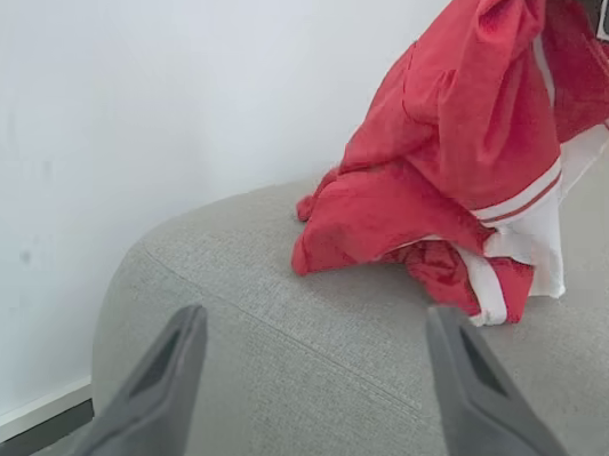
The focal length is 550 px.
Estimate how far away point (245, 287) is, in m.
0.430
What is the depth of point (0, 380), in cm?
57.4
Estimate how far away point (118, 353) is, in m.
0.472
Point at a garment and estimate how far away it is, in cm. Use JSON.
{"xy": [497, 112], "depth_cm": 33.1}
